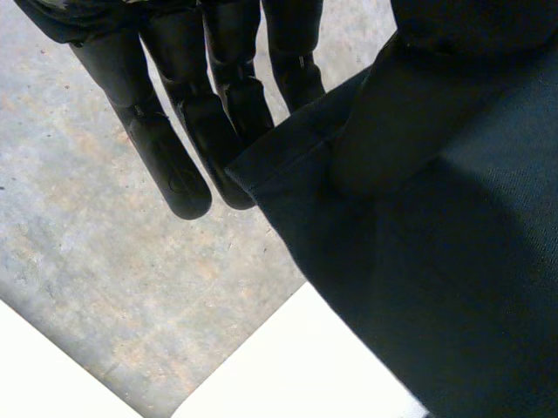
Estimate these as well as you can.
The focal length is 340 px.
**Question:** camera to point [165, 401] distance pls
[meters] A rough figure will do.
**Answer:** about 0.61 meters

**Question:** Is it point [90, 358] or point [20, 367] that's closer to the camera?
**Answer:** point [20, 367]

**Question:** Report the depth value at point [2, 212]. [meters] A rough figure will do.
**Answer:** about 0.54 meters

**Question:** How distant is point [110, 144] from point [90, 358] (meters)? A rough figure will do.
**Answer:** about 0.37 meters

